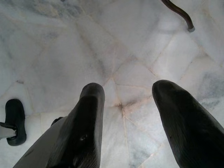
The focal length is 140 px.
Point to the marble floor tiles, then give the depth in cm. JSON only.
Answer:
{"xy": [105, 45], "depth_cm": 64.3}

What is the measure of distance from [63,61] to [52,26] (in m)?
0.163

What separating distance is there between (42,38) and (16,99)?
0.289m

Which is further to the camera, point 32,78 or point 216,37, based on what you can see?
point 216,37

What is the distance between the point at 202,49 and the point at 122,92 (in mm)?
439

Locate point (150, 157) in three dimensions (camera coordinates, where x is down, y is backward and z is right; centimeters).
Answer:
(34.3, -64.4, 17.5)

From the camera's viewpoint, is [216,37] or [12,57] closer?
[12,57]

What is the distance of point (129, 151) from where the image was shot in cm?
63.9

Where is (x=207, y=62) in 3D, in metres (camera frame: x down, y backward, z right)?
(-0.098, -0.677, 0.459)

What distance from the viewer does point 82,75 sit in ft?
2.069

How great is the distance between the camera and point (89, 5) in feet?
2.124

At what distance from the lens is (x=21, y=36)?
621 millimetres

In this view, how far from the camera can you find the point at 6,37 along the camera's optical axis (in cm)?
61.7

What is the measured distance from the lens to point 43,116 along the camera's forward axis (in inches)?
24.04

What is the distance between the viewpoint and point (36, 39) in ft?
2.049

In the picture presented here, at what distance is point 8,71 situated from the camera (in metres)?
0.610

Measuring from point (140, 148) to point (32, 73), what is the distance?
23.16 inches
